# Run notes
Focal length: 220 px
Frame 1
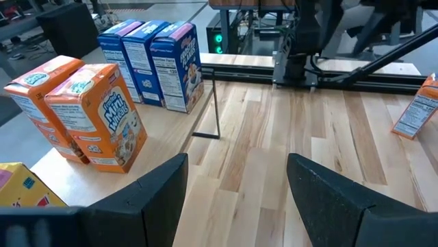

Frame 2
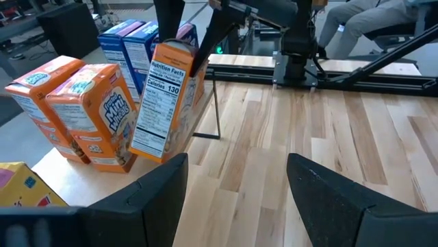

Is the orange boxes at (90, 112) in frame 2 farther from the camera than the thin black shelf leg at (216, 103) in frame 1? nope
